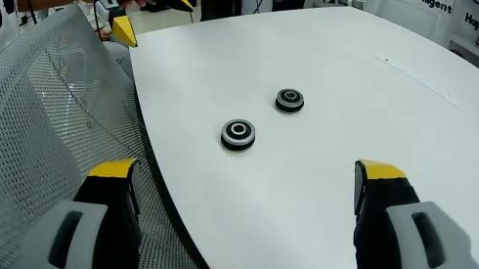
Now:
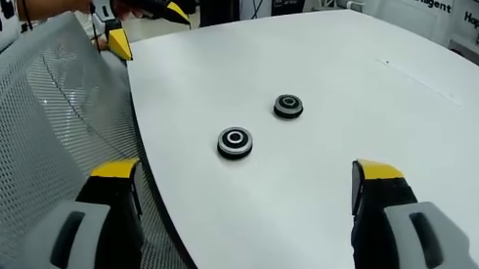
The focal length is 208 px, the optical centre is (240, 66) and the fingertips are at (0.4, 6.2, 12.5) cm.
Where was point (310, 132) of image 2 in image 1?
[311, 127]
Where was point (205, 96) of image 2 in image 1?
[208, 89]
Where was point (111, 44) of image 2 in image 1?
[116, 32]
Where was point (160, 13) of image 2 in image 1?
[164, 0]
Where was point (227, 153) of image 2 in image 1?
[230, 144]
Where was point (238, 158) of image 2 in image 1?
[241, 149]
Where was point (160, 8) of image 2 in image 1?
out of view
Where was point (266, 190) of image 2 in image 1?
[268, 181]
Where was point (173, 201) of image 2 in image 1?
[177, 191]
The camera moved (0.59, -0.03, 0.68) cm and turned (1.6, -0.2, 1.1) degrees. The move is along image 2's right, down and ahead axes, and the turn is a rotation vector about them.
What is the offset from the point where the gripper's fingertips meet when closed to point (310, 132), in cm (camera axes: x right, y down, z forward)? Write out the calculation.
In image 1: (311, 127)
Lens distortion: small
With the camera's turn undone = (311, 127) rotated by (-1.6, 0.2, -1.1) degrees = (314, 132)
Parallax in x = 314 - 310 = 4 px, too small to triangulate
Depth: about 27.0 cm
Right of the camera: about 9.8 cm
Down from the camera: about 9.3 cm
From the fingertips = (right, down, depth) - fingertips = (9.8, 9.3, 27.0) - (0.4, 6.2, 12.5) = (9.4, 3.1, 14.5) cm
Between the fingers? no
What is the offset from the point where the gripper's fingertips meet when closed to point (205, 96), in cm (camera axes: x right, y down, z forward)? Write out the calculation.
In image 1: (208, 89)
Lens distortion: small
With the camera's turn undone = (208, 89) rotated by (-1.6, 0.2, -1.1) degrees = (209, 95)
Parallax in x = 209 - 205 = 4 px, too small to triangulate
Depth: about 34.5 cm
Right of the camera: about -5.9 cm
Down from the camera: about 5.1 cm
From the fingertips = (right, down, depth) - fingertips = (-5.9, 5.1, 34.5) - (0.4, 6.2, 12.5) = (-6.3, -1.1, 22.0) cm
Between the fingers? no
